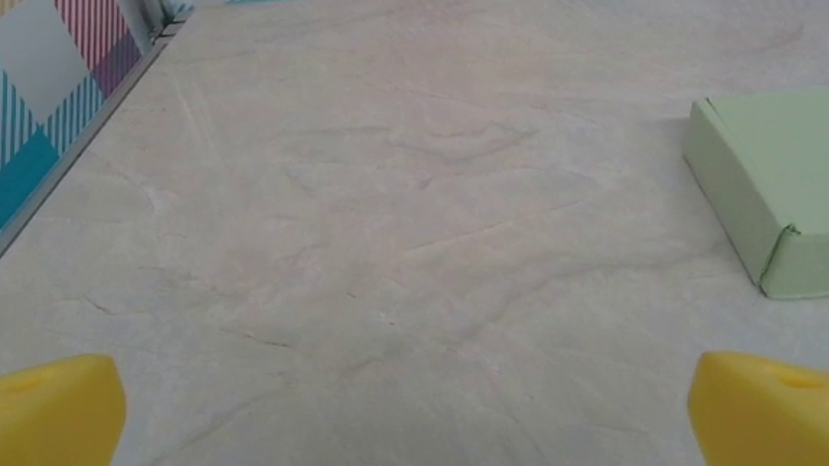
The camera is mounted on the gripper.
Which way should the end effector shift to line up with the green paper box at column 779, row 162, left or right? Answer: Right
From the fingertips, how far forward (along the gripper axis) is the green paper box? I need it in inches. Answer: 6.8 inches
